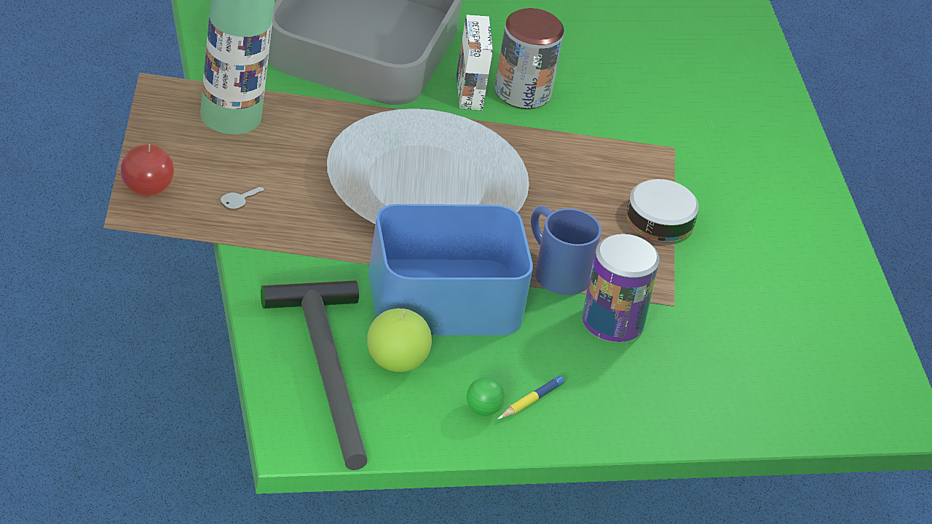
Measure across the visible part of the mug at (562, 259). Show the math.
True span ≈ 10.2 cm
Endpoints: (560, 294), (567, 208)
Span in pixels = √((567 − 560)² + (294 − 208)²) = 86 px
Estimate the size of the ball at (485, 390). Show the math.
True span ≈ 4.1 cm
Endpoints: (485, 378), (485, 415)
Span in pixels = 415 − 378 = 37 px
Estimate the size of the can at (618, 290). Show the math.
True span ≈ 12.6 cm
Endpoints: (607, 340), (632, 235)
Span in pixels = √((632 − 607)² + (340 − 235)²) = 108 px
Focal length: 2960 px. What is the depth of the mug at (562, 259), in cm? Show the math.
Depth = focal length × true span / span in pixels = 2960 × 10.2 / 86 = 351.1 cm
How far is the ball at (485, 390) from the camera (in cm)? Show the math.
Depth = focal length × true span / span in pixels = 2960 × 4.1 / 37 = 328.0 cm
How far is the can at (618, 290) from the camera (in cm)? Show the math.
Depth = focal length × true span / span in pixels = 2960 × 12.6 / 108 = 345.3 cm
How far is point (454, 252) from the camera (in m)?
3.501
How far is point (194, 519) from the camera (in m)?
3.970
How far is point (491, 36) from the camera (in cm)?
369.7
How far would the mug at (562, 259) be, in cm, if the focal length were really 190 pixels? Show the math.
Depth = focal length × true span / span in pixels = 190 × 10.2 / 86 = 22.5 cm
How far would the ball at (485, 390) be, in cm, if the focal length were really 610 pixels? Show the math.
Depth = focal length × true span / span in pixels = 610 × 4.1 / 37 = 67.6 cm
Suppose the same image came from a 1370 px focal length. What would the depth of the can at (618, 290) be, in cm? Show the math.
Depth = focal length × true span / span in pixels = 1370 × 12.6 / 108 = 159.8 cm
